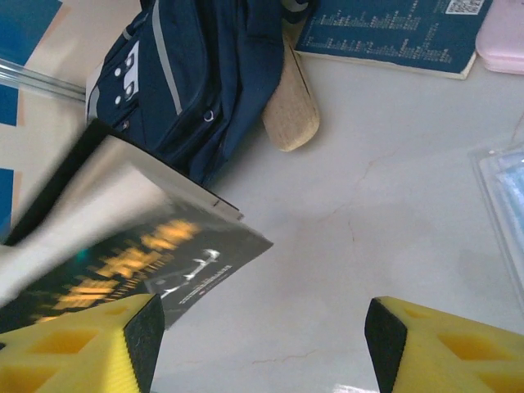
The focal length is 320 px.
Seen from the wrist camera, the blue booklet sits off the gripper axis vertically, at 7.9 cm up.
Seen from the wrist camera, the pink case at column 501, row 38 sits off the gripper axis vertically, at 7.1 cm up.
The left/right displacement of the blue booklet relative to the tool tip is 11.6 cm to the right.
